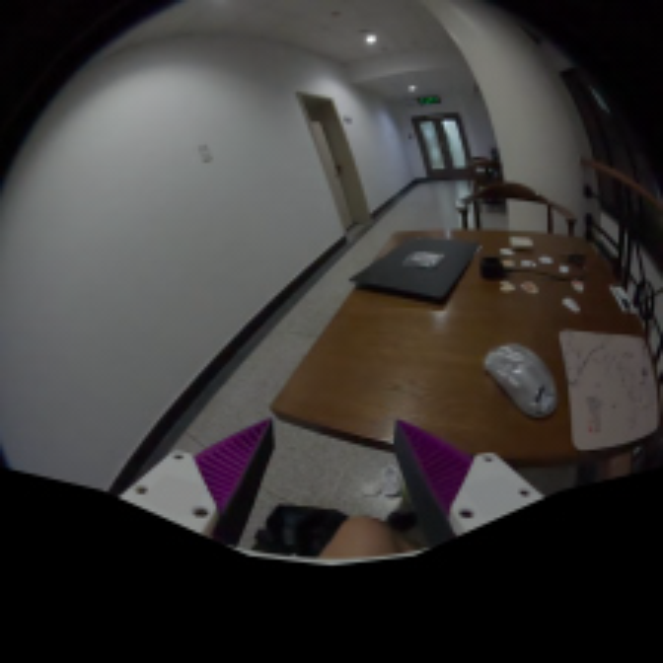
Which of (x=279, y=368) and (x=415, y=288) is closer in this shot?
(x=415, y=288)

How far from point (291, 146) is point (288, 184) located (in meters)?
0.466

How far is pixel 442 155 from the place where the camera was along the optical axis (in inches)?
202.55

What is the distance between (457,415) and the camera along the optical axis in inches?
10.70

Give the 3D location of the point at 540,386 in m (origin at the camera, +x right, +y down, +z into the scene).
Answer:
(0.243, 0.065, 0.222)

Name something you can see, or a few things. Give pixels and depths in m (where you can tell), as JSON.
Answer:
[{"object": "brown wooden table", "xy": [401, 341], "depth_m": 0.405}, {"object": "closed dark laptop", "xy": [412, 267], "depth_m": 0.575}, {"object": "grey computer mouse", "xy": [522, 377], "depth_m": 0.243}, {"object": "white sheet", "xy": [608, 380]}, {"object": "chair", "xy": [510, 190], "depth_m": 1.008}]

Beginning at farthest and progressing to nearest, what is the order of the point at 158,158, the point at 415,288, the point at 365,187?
the point at 365,187 → the point at 158,158 → the point at 415,288

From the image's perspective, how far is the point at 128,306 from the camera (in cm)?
120.7

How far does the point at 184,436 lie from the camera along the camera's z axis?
4.793ft

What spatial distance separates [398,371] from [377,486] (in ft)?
2.711

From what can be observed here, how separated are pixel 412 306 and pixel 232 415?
145.7 cm

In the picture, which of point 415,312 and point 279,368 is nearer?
point 415,312

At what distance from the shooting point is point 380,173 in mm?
4126

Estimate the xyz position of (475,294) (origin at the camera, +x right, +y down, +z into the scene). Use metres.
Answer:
(0.275, -0.070, 0.442)

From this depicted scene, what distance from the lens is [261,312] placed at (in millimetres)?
2221

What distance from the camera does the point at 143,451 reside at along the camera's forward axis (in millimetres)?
1279

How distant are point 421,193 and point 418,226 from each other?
2.451 meters

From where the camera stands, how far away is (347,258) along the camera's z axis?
116.93 inches
